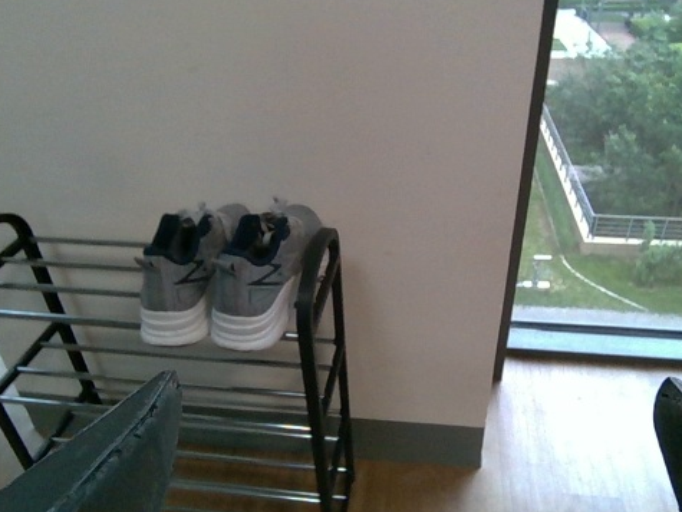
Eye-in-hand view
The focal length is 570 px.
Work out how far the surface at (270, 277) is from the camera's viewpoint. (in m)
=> 0.585 m.
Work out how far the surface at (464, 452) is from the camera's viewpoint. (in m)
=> 0.925 m.
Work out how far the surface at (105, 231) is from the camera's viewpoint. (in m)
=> 0.730 m.
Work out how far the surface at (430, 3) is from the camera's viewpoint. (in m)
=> 0.547 m.
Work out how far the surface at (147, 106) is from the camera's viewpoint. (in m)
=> 0.639 m.
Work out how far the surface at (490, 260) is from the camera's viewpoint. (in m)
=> 0.679 m.
